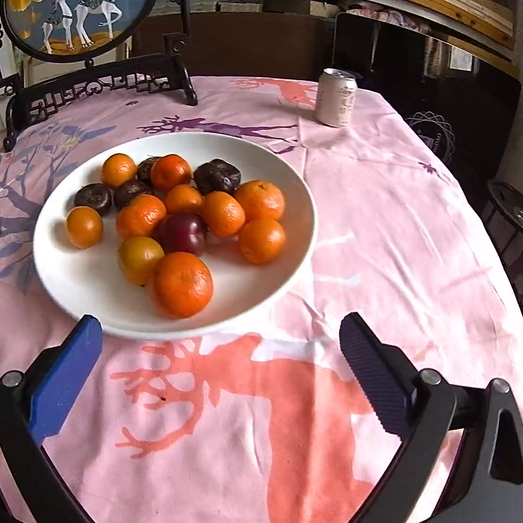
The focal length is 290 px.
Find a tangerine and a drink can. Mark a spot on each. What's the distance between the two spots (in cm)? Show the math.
Tangerine: at (180, 285), depth ≈ 18.1 cm
Drink can: at (335, 95), depth ≈ 39.4 cm
Difference across the image ≈ 32.2 cm
Depth difference = 39.4 − 18.1 = 21.3 cm
Distance = √(difference across the image² + depth difference²) = √(32.2² + 21.3²) = 38.6 cm
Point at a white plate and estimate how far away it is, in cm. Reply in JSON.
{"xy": [83, 281], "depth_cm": 21.8}
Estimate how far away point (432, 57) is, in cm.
75.4
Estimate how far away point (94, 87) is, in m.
0.48
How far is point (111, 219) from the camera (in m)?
0.27
